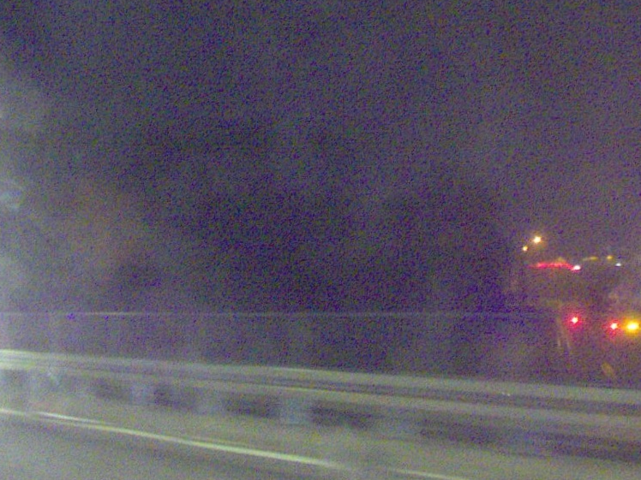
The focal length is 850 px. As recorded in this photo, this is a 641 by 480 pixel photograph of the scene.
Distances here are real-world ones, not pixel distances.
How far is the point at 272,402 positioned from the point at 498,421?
302 centimetres

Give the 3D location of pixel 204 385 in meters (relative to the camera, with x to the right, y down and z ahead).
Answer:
(-1.33, 1.62, 9.62)

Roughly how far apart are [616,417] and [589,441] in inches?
38.5

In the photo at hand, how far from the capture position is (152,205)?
202 ft

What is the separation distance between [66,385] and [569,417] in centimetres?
868

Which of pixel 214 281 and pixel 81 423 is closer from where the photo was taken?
pixel 81 423

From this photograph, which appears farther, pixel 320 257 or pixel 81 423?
pixel 320 257

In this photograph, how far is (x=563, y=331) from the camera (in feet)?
33.8

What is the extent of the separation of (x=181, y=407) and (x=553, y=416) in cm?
492

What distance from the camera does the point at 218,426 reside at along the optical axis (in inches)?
372

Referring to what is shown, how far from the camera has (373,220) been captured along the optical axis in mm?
66784

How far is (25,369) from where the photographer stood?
1225 cm

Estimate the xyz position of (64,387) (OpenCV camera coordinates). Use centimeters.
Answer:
(-399, 223, 1288)

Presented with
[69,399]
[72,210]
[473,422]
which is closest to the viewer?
[473,422]

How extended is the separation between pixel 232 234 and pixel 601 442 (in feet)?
208

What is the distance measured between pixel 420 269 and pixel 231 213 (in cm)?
2366

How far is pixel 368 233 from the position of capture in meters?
68.7

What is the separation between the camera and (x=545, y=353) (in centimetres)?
1032

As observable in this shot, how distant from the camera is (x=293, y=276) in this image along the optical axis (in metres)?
65.1

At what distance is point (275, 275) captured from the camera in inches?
2961

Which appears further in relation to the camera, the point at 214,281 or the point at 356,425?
the point at 214,281

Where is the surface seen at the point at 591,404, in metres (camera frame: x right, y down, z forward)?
(2.10, 1.27, 6.95)

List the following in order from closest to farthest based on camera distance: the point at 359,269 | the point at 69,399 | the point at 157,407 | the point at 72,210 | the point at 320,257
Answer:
the point at 157,407 → the point at 69,399 → the point at 72,210 → the point at 320,257 → the point at 359,269
